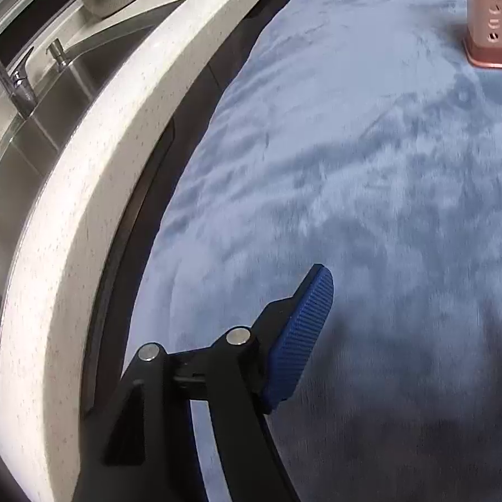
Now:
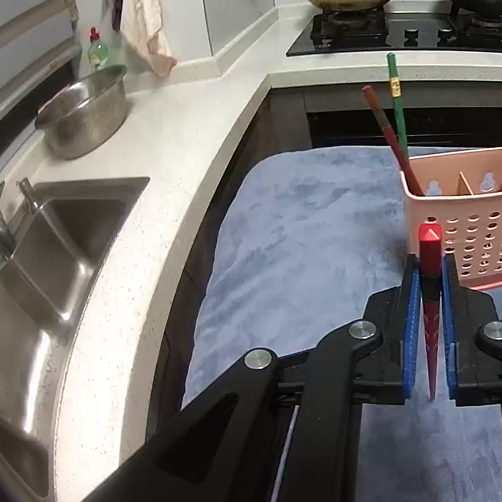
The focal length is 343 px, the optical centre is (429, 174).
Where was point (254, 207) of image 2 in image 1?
[297, 12]
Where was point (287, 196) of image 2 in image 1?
[335, 2]
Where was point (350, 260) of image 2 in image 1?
[400, 37]
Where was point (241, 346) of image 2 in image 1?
[257, 117]
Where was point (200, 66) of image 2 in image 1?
out of view
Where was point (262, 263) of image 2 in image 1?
[299, 45]
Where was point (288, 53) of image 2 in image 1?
out of view
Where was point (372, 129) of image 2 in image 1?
out of view
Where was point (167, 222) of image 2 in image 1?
[200, 17]
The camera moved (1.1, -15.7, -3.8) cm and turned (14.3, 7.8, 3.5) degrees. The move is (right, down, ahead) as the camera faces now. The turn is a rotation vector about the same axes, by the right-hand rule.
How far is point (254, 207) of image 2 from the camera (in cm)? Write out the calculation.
Match in image 1: (297, 12)
Lens distortion: too large to triangulate
Estimated depth ≈ 46.4 cm
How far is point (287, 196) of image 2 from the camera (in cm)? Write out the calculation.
Match in image 1: (335, 2)
Lens distortion: too large to triangulate
Estimated depth ≈ 48.3 cm
